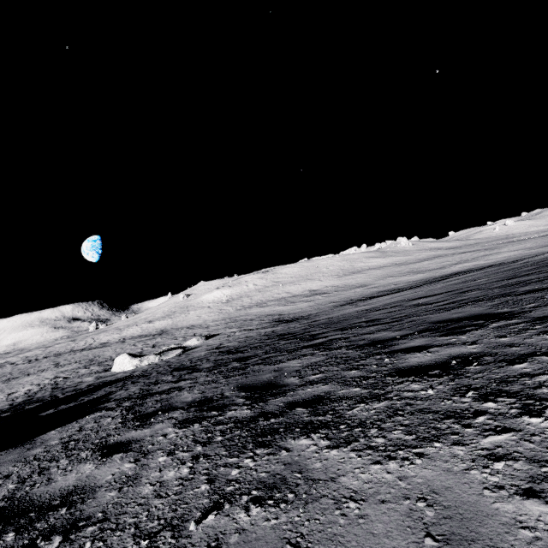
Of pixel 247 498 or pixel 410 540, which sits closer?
pixel 410 540

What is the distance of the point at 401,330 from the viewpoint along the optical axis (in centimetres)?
580

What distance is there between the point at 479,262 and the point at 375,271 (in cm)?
1903

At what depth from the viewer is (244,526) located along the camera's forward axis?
1.47 m

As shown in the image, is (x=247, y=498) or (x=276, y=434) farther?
(x=276, y=434)

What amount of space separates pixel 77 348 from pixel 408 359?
62.6 m

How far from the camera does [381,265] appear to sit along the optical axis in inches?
2452

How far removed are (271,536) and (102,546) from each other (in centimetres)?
107

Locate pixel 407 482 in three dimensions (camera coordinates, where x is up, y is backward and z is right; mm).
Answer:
(-1124, -1477, 718)

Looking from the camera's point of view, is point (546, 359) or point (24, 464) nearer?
point (546, 359)

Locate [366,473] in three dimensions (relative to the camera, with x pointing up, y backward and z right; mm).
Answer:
(-1186, -1633, 554)

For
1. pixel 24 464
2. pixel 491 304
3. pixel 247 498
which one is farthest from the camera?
pixel 491 304

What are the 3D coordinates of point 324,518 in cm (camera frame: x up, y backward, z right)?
(-124, -138, 25)

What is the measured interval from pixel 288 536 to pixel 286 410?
5.47 feet

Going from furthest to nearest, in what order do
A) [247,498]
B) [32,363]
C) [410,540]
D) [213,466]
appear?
1. [32,363]
2. [213,466]
3. [247,498]
4. [410,540]

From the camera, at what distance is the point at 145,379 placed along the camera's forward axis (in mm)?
9930

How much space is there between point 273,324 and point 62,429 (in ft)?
67.4

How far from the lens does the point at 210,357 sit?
11719 mm

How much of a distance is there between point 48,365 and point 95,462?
148ft

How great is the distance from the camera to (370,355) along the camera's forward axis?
4.37m

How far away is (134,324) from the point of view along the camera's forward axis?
71.2 meters

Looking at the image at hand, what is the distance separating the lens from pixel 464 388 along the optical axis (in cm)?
238

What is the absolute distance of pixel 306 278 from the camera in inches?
2598
